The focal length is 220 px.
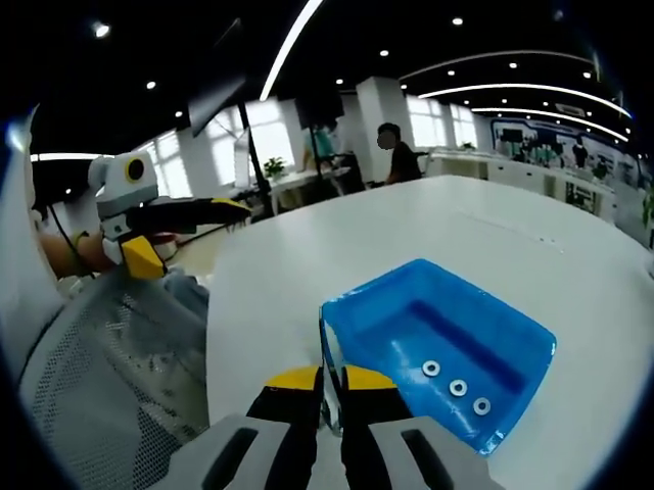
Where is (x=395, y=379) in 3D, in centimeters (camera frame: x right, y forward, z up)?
(5.5, 15.5, -9.7)

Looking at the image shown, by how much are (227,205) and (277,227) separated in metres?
0.41

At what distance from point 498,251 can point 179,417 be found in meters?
0.50

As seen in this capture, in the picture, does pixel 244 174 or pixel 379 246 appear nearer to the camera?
pixel 379 246

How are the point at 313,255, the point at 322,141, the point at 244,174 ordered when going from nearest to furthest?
the point at 313,255 < the point at 244,174 < the point at 322,141

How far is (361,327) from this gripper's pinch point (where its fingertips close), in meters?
0.09

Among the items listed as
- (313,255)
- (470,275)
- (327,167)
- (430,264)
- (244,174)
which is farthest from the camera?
(327,167)

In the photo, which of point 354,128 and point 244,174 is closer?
point 244,174

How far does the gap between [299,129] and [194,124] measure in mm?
3599

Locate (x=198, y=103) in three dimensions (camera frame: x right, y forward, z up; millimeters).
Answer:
(-616, 664, 744)

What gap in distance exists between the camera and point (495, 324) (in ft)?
0.45

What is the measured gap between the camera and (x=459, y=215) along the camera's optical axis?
1.465 feet

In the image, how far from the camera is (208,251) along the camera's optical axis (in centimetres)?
298.1

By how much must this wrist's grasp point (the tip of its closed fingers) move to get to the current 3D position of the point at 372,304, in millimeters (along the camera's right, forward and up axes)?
(37, 77, 21)

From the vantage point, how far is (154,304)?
0.665 feet

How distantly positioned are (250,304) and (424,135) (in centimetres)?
554.3

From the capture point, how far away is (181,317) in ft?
0.76

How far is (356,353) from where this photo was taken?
146 millimetres

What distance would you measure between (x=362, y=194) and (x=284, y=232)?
0.38 metres

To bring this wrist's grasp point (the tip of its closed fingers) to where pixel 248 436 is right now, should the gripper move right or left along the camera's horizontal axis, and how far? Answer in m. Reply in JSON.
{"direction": "left", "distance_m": 0.028}

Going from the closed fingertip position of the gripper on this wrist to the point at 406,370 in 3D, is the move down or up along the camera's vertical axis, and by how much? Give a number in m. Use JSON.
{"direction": "down", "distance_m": 0.031}

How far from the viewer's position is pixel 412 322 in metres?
0.21

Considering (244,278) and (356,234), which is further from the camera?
(356,234)

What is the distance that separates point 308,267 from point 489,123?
27.293 feet

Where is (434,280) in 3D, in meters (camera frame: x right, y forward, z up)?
(0.104, 0.196, -0.018)

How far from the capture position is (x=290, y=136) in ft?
12.24

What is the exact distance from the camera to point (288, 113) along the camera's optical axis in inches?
139.12
